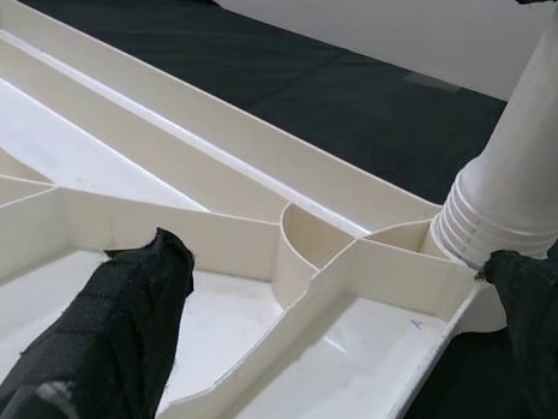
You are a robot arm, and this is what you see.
<question>The spot at pixel (450, 223) — depth? [millimetres]</question>
<answer>244 mm</answer>
<question>Does the spot at pixel (376, 249) or the spot at pixel (343, 167) sit farther from the camera?</question>
<answer>the spot at pixel (343, 167)</answer>
<question>The spot at pixel (113, 209) or the spot at pixel (366, 175), farther from camera?</question>
<answer>the spot at pixel (366, 175)</answer>
